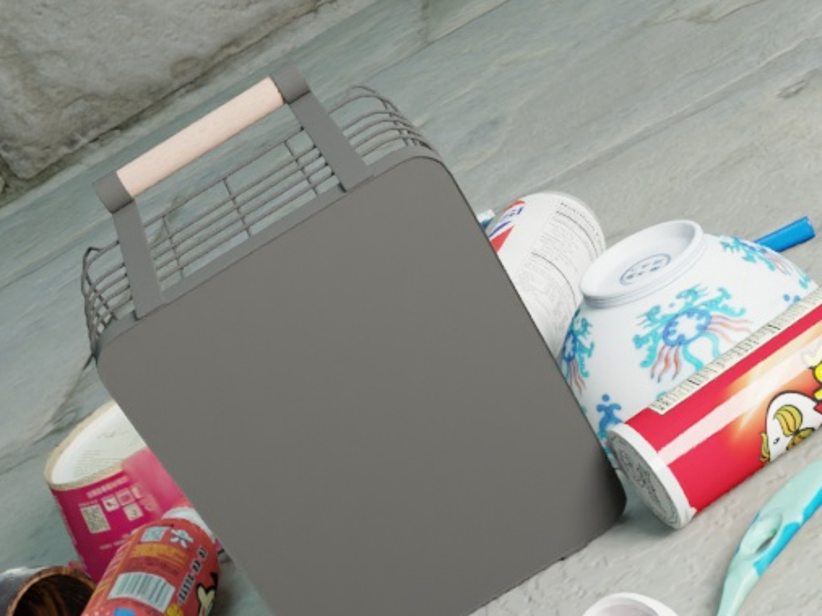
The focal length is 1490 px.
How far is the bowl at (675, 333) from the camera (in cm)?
73.3
